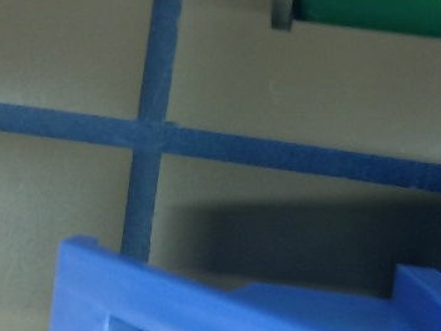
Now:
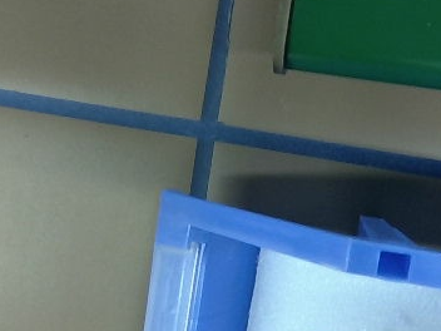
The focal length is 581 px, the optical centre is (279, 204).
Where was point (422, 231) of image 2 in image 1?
out of view
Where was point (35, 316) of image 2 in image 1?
out of view
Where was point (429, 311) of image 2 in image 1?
out of view
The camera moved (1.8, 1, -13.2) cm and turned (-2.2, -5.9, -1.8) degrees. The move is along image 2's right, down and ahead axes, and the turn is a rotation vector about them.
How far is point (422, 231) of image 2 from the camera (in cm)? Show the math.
In image 1: out of view, so can't triangulate
Depth by eye ≈ 33.9 cm
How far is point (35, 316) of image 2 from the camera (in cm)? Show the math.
In image 1: out of view, so can't triangulate
Depth by eye ≈ 36.6 cm
